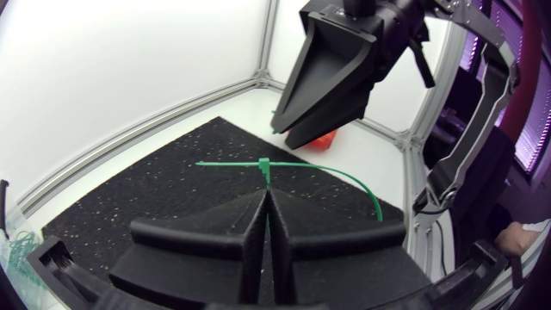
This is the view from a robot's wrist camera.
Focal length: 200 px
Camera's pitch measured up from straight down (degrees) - 51 deg
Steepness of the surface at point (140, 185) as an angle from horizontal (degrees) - 0 deg
